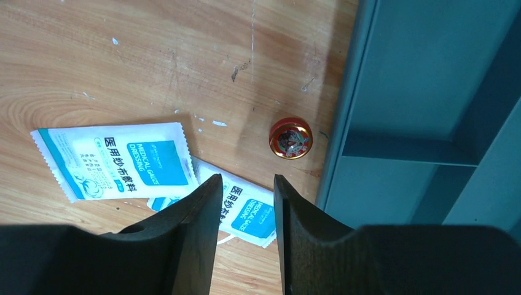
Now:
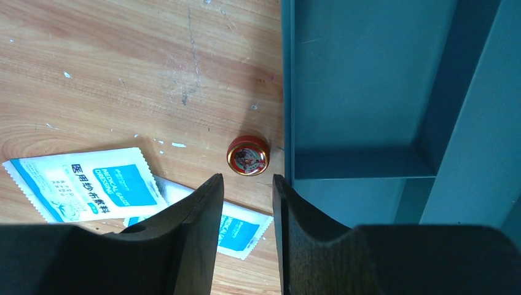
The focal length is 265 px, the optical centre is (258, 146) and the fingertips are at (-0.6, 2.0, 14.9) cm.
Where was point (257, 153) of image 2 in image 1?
[302, 135]
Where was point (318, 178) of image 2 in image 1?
[363, 156]
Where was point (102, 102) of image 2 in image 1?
[147, 73]
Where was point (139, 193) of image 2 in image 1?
[172, 172]
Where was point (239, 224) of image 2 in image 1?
[268, 209]
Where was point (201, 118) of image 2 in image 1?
[248, 96]
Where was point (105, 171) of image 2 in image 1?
[140, 146]
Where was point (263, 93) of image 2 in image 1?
[315, 74]
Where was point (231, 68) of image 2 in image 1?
[288, 46]
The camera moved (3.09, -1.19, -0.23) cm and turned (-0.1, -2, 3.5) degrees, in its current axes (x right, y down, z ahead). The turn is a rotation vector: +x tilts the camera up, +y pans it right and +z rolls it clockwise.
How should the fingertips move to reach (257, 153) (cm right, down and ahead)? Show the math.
Match in image 1: (302, 135)
Lens distortion: small
With the camera's turn undone = (302, 135) rotated by (0.1, 2, -3.5) degrees = (311, 131)
Disparity in x = 311 - 257 = 54 px
Pixels from centre = 311 - 258 = 53 px
Depth = (focal length * move right - pixels from centre * move ahead) / disparity = (265 * 3.09 - 53 * (-0.23)) / 54 = (818.85 - (-12.19)) / 54 = 831.04 / 54 = 15.4 cm
Right of the camera = (x - centre x) * depth / focal length = (257 - 258) * 15.4 / 265 = -0.1 cm
Down from the camera = (y - centre y) * depth / focal length = (153 - 146) * 15.4 / 265 = 0.4 cm
From the fingertips = (right, down, depth) - fingertips = (-0.1, 0.4, 15.4) - (-0.6, 2.0, 14.9) = (0.5, -1.6, 0.5) cm
Between the fingers? maybe
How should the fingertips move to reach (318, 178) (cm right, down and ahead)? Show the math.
Match in image 1: (363, 156)
Lens distortion: small
With the camera's turn undone = (363, 156) rotated by (0.1, 2, -3.5) degrees = (374, 149)
Disparity in x = 374 - 318 = 56 px
Pixels from centre = 374 - 258 = 116 px
Depth = (focal length * move right - pixels from centre * move ahead) / disparity = (265 * 3.09 - 116 * (-0.23)) / 56 = (818.85 - (-26.68)) / 56 = 845.53 / 56 = 15.1 cm
Right of the camera = (x - centre x) * depth / focal length = (318 - 258) * 15.1 / 265 = 3.4 cm
Down from the camera = (y - centre y) * depth / focal length = (178 - 146) * 15.1 / 265 = 1.8 cm
From the fingertips = (right, down, depth) - fingertips = (3.4, 1.8, 15.1) - (-0.6, 2.0, 14.9) = (4.0, -0.2, 0.2) cm
Between the fingers? maybe
